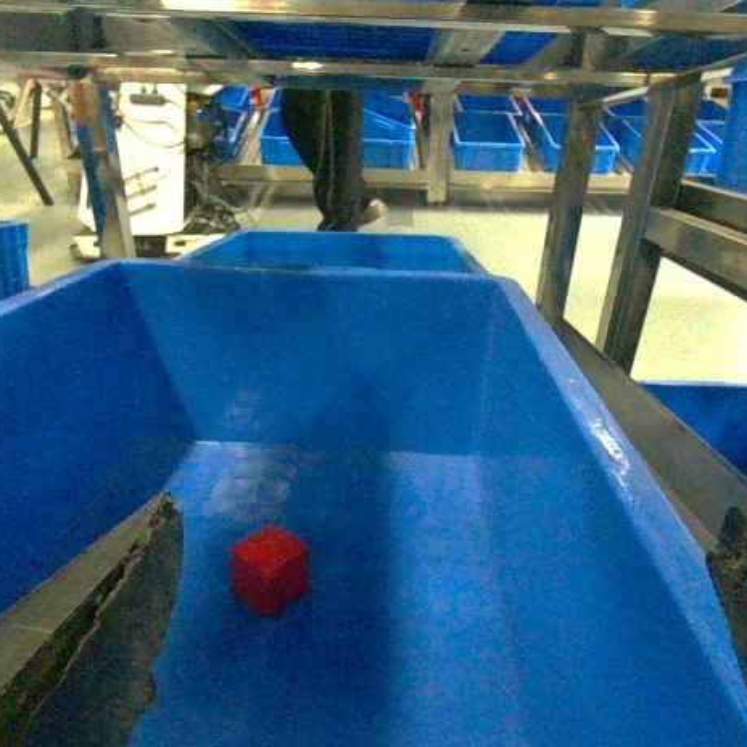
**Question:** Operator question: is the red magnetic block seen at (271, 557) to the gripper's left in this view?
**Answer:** Yes

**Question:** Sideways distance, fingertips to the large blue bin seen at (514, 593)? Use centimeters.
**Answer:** Around 6.3 centimetres to the right.

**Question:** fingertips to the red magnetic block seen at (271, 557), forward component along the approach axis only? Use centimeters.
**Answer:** Around 20.5 centimetres forward.

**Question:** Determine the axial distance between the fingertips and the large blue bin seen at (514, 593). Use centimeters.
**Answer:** It's 19.7 centimetres.

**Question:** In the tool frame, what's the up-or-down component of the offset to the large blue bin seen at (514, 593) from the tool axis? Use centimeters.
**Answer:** Moving 24.0 centimetres down aligns it.

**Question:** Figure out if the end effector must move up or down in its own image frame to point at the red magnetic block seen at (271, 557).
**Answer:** Nudge it down.

